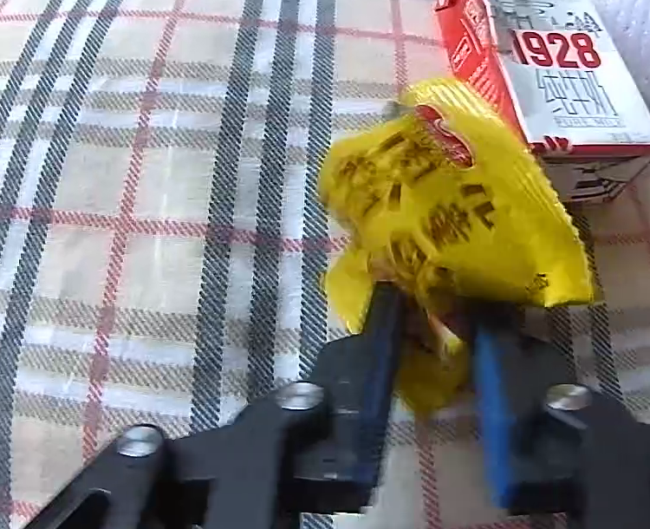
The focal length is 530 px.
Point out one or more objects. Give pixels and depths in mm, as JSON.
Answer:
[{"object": "yellow snack bag", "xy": [447, 218], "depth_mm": 98}, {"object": "desk", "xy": [49, 146], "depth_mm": 141}]

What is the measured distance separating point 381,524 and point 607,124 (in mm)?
117

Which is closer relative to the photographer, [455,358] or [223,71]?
[455,358]

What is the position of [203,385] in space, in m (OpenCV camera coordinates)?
(-0.029, 0.029, 0.122)

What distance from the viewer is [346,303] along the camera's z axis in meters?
0.121

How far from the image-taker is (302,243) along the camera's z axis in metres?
0.138

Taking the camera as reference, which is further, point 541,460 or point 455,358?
point 455,358

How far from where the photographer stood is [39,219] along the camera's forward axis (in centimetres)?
13.3

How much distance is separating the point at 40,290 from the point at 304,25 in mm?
118

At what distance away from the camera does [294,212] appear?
0.141m

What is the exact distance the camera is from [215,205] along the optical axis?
0.459 ft

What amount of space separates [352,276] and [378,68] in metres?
0.081

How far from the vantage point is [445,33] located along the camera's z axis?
167 mm

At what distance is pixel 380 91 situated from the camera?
0.523 feet

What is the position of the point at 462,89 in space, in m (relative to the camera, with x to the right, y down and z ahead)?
(0.030, -0.038, 0.111)

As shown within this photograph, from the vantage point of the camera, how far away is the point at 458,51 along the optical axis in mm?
159
